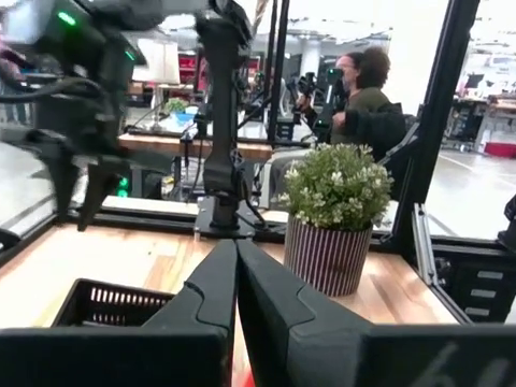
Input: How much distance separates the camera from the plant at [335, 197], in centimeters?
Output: Looks like 51.1 centimeters.
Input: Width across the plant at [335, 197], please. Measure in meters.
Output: Probably around 0.152 meters.
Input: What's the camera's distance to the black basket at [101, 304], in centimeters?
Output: That's 46.1 centimeters.
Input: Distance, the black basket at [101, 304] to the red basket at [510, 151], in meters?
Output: Straight line: 6.016 meters.
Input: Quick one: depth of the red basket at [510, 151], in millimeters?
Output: I'd estimate 4662 millimeters.
